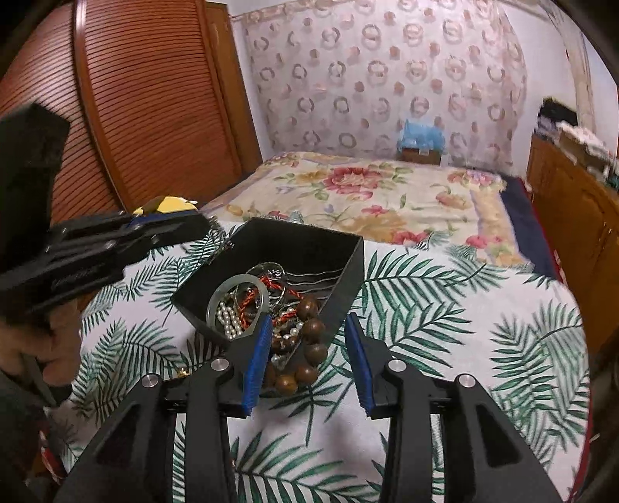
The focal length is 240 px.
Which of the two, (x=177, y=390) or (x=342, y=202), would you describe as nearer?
(x=177, y=390)

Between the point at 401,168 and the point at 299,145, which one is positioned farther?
the point at 299,145

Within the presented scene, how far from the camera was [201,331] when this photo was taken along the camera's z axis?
199 mm

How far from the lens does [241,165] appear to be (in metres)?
1.30

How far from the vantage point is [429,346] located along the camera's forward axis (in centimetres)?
17.0

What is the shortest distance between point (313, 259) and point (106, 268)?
18.8 cm

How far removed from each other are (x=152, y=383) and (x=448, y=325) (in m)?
0.21

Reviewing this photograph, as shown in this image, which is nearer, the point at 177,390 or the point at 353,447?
the point at 177,390

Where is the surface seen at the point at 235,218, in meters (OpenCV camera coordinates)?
(-0.282, -0.166, 0.887)

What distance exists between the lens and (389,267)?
0.792ft

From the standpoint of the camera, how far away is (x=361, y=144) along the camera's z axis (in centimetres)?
182.2

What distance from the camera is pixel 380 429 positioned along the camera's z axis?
132 millimetres

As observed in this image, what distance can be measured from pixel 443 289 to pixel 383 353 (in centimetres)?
15.6

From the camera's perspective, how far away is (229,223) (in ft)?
1.22

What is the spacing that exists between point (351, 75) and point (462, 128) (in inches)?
37.61

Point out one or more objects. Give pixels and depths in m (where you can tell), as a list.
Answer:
- brown wooden bead bracelet [311,329]
- black open box [350,278]: 0.190 m
- leaf-print cloth [445,348]: 0.164 m
- pale bangle [216,298]

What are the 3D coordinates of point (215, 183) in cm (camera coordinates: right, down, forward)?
(-49.1, -41.1, 114.9)

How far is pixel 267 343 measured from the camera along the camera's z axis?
103 mm
